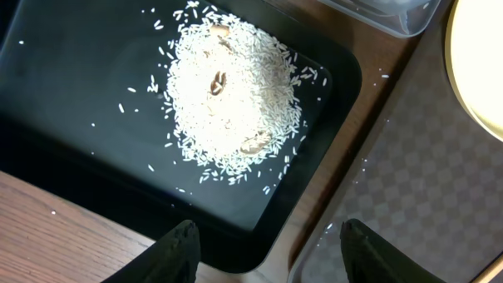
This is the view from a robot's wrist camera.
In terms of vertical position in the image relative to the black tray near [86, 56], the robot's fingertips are further down.
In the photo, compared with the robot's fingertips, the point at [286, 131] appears higher.
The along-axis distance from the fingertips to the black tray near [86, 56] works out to 6 inches.
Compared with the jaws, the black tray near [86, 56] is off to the left.
